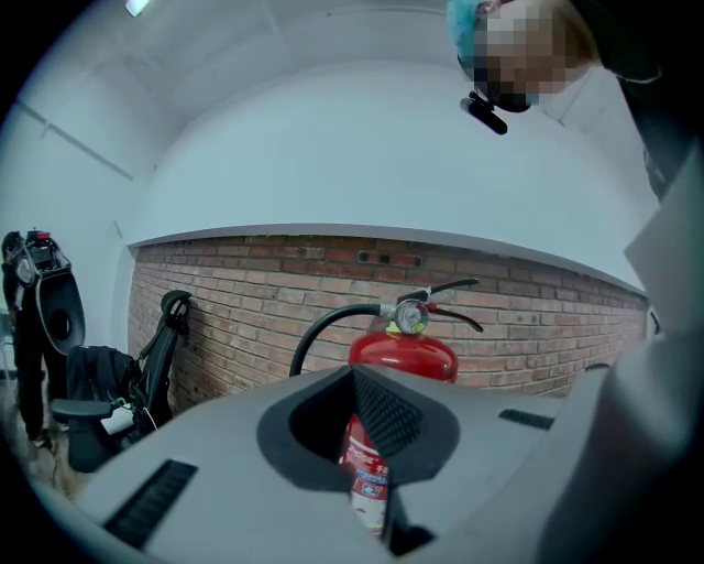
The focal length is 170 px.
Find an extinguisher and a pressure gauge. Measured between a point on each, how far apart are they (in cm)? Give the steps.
Extinguisher: at (394, 342), depth: about 16.3 cm
Pressure gauge: at (411, 317), depth: about 16.8 cm
Offset in the image plane: about 3.1 cm
Depth offset = 16.8 - 16.3 = 0.5 cm
Straight-line distance = sqrt(offset in the image plane^2 + depth offset^2) = sqrt(3.1^2 + 0.5^2) = 3.1 cm
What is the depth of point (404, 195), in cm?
46.5
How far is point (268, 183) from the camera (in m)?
0.56
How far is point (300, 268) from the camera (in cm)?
63.1
